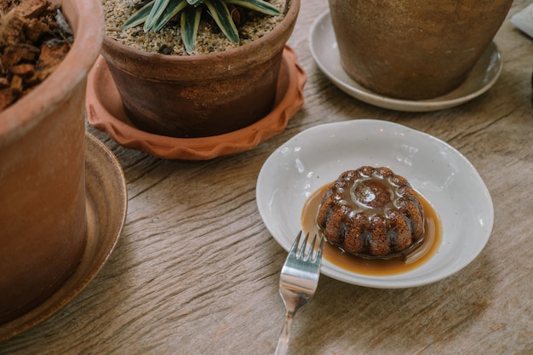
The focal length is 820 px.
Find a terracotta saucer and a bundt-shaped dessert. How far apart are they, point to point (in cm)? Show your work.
Terracotta saucer: pixel (191, 146), depth ≈ 66.3 cm
Bundt-shaped dessert: pixel (372, 214), depth ≈ 60.3 cm
Difference across the image ≈ 14.8 cm
Depth difference = 66.3 - 60.3 = 6.0 cm
Distance = sqrt(difference across the image^2 + depth difference^2) = sqrt(14.8^2 + 6.0^2) = 16.0 cm
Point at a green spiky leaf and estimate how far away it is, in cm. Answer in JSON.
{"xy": [190, 26], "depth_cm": 64.9}
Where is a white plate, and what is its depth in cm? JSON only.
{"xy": [375, 151], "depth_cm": 68.6}
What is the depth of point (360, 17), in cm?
69.5
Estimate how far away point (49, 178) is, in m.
0.51
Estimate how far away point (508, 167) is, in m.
0.69
